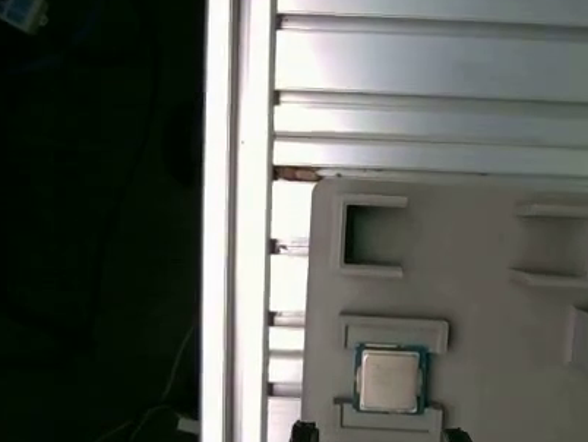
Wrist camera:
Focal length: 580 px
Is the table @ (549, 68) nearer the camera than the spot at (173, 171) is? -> yes
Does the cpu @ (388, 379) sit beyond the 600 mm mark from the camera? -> no
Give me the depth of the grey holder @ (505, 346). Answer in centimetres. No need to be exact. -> 30 cm
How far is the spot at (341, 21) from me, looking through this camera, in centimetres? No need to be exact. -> 32 cm
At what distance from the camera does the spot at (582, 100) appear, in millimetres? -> 301 mm
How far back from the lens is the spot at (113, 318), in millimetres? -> 1207 mm
